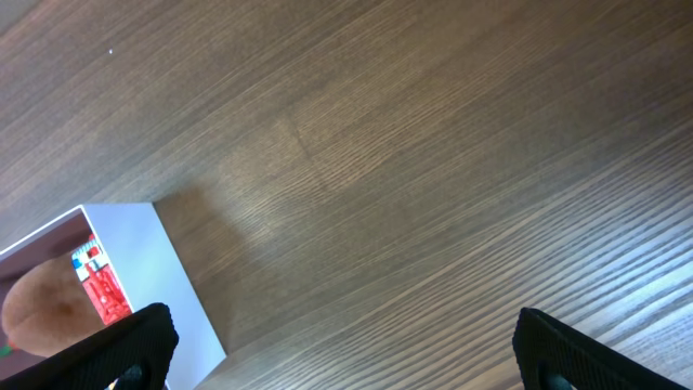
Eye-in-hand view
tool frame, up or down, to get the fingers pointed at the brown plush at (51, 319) It's down.
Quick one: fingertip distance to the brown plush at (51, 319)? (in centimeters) I estimate 36.0 cm.
